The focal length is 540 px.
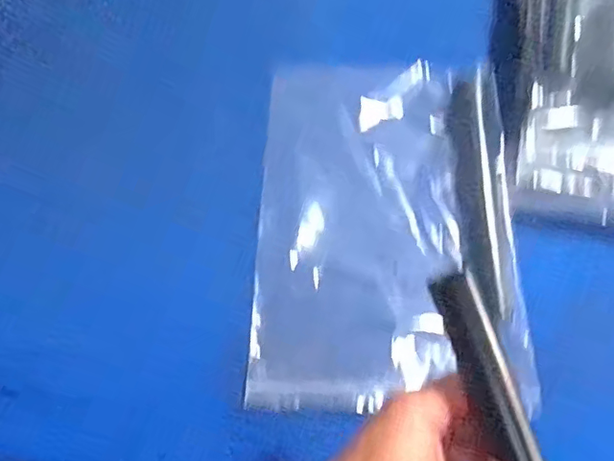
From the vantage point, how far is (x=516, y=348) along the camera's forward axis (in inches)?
16.32

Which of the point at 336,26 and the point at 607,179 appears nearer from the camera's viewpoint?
the point at 607,179

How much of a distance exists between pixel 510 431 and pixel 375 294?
0.596ft

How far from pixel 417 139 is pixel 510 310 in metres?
0.180

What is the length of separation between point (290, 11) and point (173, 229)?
30.1 centimetres

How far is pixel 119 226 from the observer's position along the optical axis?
65.6cm

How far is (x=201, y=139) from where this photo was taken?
66.0cm

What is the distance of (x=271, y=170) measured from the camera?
19.51 inches

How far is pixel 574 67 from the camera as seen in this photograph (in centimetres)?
44.4

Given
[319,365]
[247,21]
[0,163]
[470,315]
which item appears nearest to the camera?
[470,315]

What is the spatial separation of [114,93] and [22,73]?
0.300 ft

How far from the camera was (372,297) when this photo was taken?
1.441 feet

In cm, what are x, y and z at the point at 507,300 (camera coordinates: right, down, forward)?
(16.1, 5.6, 42.8)

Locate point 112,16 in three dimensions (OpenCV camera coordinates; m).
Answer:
(-0.219, -0.241, 0.619)

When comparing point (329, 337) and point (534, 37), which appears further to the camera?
point (534, 37)

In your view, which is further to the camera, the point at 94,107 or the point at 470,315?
the point at 94,107

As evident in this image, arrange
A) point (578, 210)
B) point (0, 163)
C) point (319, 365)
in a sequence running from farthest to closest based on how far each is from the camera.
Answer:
point (0, 163)
point (578, 210)
point (319, 365)

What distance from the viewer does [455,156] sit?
0.494m

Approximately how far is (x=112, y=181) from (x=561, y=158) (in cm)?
48.4

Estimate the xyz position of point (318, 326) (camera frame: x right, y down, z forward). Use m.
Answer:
(0.009, 0.076, 0.432)

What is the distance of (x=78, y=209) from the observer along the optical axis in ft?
2.089

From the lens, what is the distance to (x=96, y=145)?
0.630 m

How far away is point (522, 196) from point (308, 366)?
0.254 m
